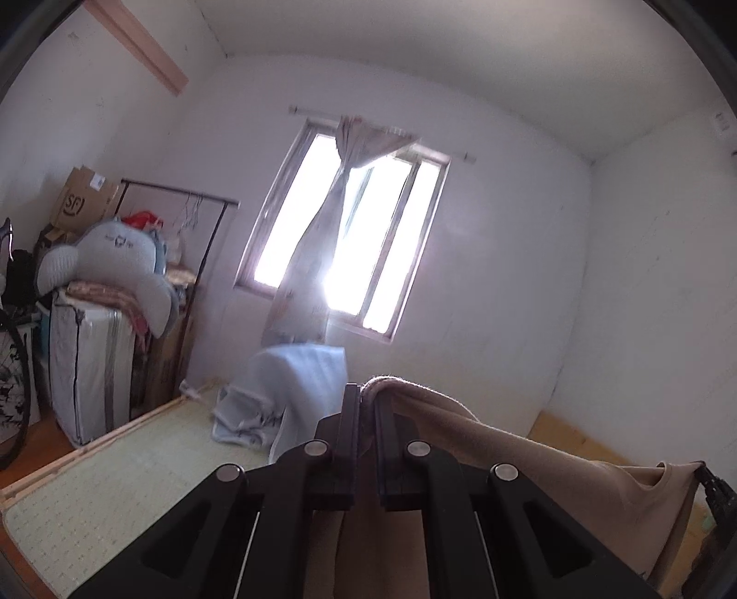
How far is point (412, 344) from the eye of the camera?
1.576 metres

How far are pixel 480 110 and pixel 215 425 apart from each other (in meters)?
2.608

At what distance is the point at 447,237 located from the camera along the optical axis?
62.59 inches

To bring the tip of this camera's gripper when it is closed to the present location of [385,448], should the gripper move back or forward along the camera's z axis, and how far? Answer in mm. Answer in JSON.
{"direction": "back", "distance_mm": 48}

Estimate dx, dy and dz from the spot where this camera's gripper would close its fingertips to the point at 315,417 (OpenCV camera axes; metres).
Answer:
(-0.203, 0.384, 0.992)

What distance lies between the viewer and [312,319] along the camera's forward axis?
1.431 metres

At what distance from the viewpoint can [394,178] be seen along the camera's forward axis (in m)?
1.604

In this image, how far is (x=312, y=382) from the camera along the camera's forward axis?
3.917ft

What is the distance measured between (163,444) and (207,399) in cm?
48.7

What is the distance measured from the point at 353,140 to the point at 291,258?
31.81 inches

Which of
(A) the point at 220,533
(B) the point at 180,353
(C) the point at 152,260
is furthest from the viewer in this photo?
(B) the point at 180,353

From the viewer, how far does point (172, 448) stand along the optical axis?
744 mm

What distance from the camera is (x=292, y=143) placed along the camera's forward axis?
1.531 m

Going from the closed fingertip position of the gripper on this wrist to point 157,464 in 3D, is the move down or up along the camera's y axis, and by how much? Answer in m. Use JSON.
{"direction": "down", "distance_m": 0.430}

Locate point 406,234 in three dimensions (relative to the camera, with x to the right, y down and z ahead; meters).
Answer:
(0.248, -0.483, 1.606)

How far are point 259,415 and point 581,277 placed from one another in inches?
87.98

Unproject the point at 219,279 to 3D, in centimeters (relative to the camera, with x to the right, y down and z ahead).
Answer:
(-86.0, -22.4, 152.4)

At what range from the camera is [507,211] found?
1.608 m

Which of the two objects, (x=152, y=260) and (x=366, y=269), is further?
(x=366, y=269)

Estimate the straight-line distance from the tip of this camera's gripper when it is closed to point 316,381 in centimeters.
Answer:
113.0

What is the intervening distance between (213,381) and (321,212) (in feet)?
3.707

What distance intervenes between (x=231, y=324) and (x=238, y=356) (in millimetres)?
194

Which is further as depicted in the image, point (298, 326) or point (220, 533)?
point (298, 326)

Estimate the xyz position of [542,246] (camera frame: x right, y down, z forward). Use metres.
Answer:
(1.218, -0.479, 1.613)

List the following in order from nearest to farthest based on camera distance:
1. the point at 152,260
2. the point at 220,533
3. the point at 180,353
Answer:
1. the point at 220,533
2. the point at 152,260
3. the point at 180,353

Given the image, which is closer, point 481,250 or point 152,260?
point 152,260

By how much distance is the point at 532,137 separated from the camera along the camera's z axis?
1632mm
